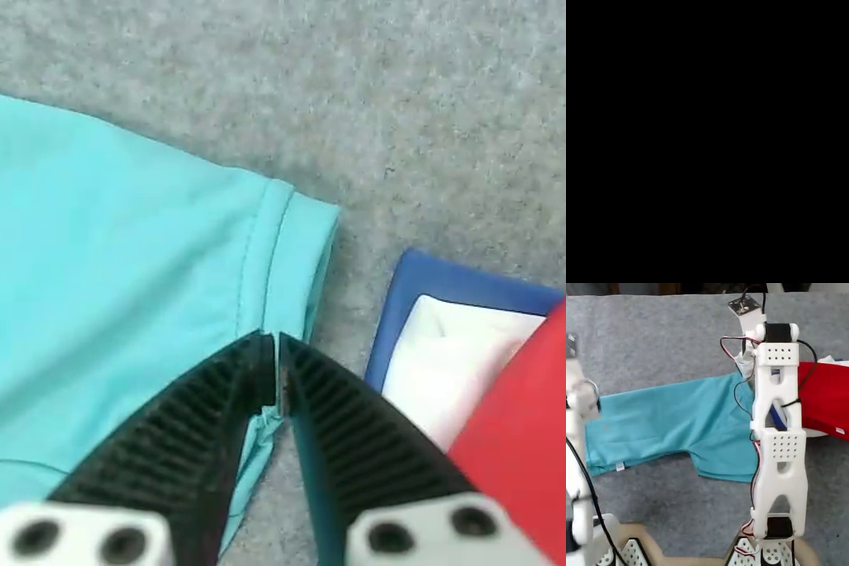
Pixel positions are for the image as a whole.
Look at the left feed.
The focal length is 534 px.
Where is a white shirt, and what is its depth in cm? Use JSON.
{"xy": [444, 355], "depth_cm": 16.3}
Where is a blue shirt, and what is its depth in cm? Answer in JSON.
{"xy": [402, 296], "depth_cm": 17.9}
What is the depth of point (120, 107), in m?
0.17
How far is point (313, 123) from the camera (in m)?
0.17
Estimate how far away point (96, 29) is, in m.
0.16
